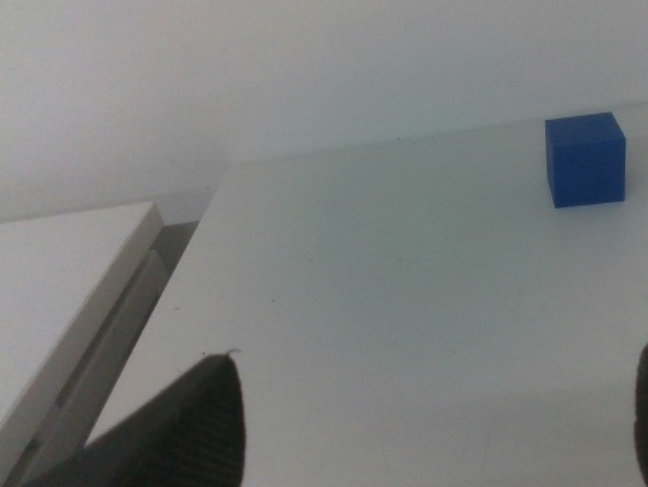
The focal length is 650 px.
Q: Before I pick it up, is the blue cube wider than 40 mm? True or false?
A: True
Q: i need the depth for the blue cube
Answer in millimeters. Use a full sentence.
A: In camera coordinates, the blue cube has a depth of 446 mm.
